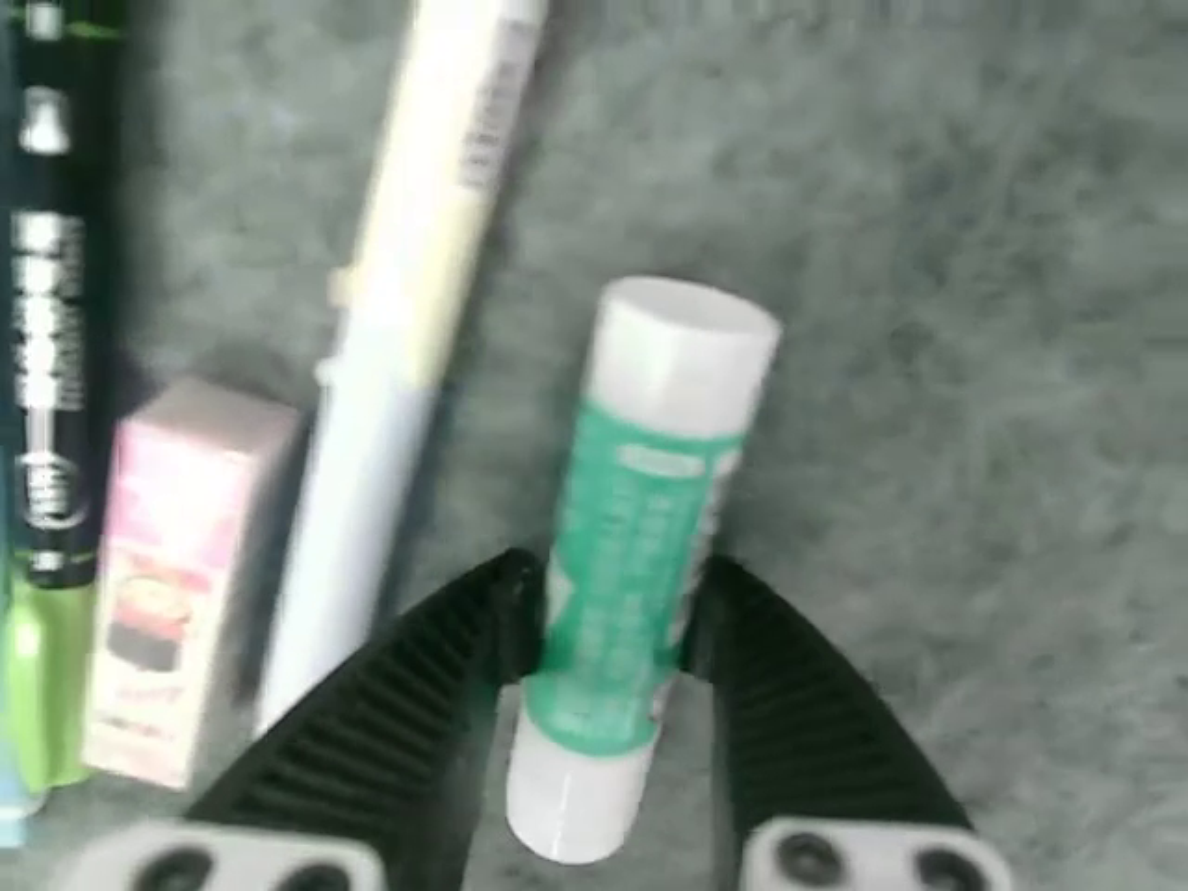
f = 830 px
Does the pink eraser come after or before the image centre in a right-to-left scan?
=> after
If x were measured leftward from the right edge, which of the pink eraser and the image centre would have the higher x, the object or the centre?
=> the object
